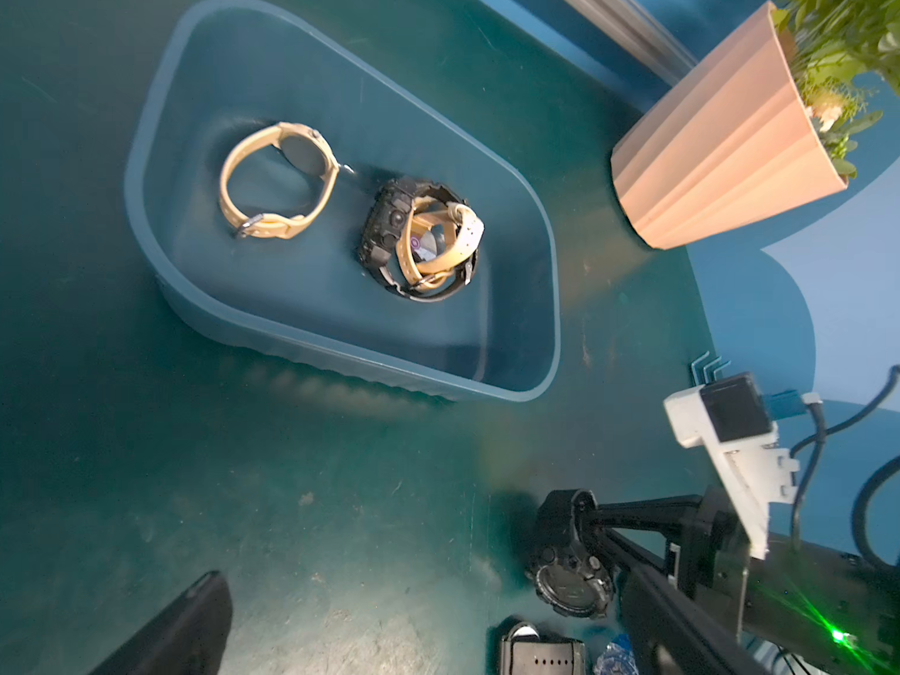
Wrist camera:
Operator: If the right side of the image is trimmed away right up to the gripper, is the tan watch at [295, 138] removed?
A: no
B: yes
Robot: A
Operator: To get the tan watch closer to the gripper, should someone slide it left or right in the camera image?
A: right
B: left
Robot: A
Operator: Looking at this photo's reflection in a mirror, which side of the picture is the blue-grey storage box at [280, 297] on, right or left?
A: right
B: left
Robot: A
